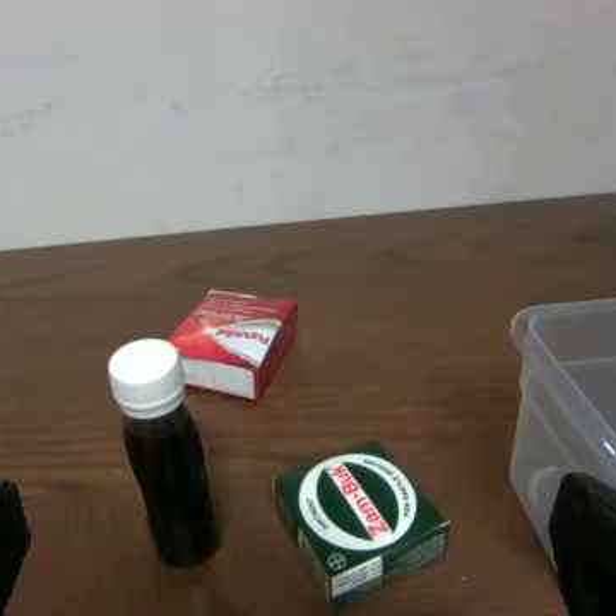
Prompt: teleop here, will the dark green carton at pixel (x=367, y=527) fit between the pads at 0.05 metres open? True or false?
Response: false

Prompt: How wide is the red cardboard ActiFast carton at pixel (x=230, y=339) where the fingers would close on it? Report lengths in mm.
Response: 74 millimetres, roughly.

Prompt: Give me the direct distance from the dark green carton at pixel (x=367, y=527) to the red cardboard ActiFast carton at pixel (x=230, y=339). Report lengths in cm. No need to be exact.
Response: About 16 centimetres apart.

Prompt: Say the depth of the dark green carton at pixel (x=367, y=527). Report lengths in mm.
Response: It's 250 millimetres away.

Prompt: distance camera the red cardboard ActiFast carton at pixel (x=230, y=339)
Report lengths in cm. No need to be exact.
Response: The red cardboard ActiFast carton at pixel (x=230, y=339) sits about 37 centimetres away.

